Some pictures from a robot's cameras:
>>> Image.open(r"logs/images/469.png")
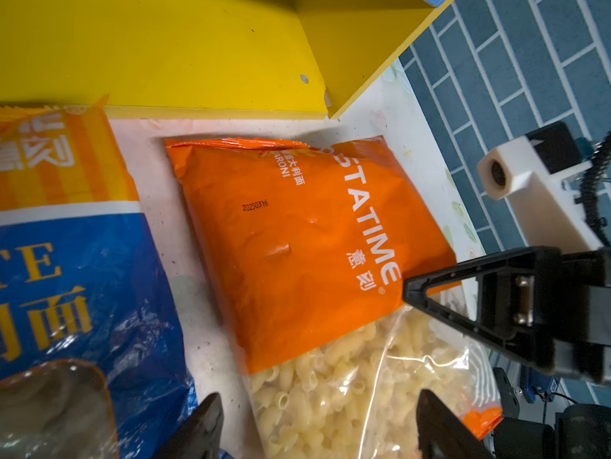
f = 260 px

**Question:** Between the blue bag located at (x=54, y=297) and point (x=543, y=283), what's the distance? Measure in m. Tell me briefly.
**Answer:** 0.226 meters or so.

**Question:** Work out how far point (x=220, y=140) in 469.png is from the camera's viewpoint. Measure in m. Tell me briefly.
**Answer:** Its depth is about 0.206 meters.

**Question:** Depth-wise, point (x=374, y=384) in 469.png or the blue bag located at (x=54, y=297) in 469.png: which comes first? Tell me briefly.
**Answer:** The blue bag located at (x=54, y=297) in 469.png is closer.

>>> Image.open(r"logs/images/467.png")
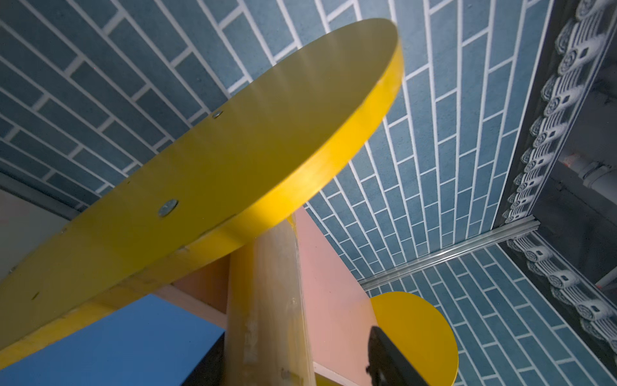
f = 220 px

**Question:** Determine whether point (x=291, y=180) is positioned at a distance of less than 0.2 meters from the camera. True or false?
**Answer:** true

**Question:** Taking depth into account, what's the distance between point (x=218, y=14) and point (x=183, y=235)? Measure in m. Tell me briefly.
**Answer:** The distance is about 0.292 meters.

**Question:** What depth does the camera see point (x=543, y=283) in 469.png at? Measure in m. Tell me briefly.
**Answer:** The camera is 0.141 meters from point (x=543, y=283) in 469.png.

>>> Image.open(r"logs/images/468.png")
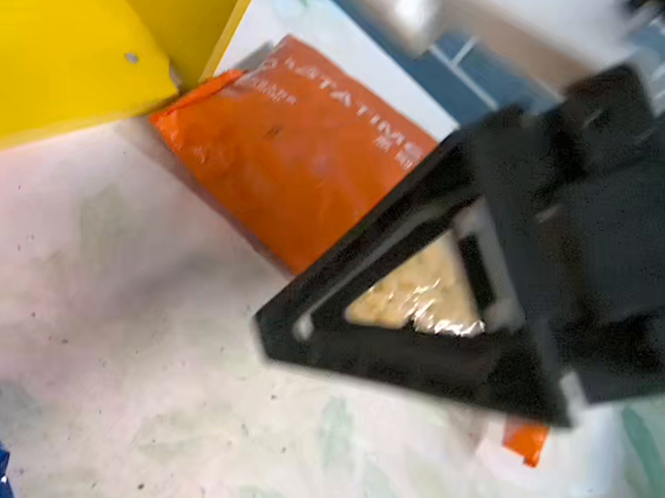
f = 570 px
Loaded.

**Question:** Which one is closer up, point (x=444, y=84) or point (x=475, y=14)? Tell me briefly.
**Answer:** Point (x=475, y=14) is closest.

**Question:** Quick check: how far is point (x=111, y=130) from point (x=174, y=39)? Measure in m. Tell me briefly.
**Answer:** They're about 0.080 meters apart.

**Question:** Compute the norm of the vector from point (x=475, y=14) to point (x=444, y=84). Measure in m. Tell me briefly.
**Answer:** Looks like 0.463 meters.

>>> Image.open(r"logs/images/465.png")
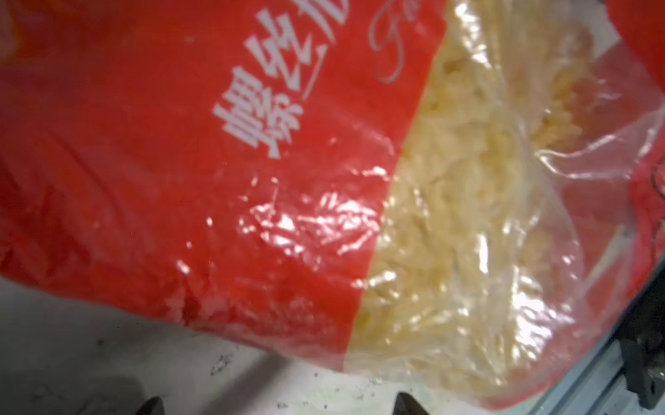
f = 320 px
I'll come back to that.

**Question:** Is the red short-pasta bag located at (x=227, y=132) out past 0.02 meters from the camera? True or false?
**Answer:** true

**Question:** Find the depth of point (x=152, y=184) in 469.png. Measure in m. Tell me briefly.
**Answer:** Maybe 0.183 meters.

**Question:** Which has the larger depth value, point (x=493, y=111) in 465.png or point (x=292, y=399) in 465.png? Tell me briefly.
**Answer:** I think point (x=292, y=399) in 465.png.

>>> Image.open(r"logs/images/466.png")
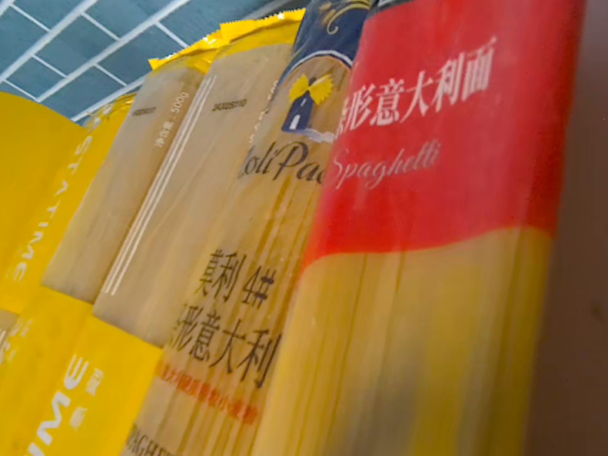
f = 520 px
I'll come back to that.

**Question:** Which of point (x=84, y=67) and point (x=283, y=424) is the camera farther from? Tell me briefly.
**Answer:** Probably point (x=84, y=67).

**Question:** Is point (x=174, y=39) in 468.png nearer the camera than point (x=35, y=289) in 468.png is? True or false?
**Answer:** false

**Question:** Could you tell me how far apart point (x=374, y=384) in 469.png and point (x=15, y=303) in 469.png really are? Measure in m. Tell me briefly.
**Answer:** 0.164 meters

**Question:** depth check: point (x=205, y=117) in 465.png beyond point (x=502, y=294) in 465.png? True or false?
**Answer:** false

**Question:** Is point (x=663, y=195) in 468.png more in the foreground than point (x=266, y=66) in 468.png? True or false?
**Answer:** true

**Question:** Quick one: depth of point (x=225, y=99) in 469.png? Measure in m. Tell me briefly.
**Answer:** Around 0.221 meters.

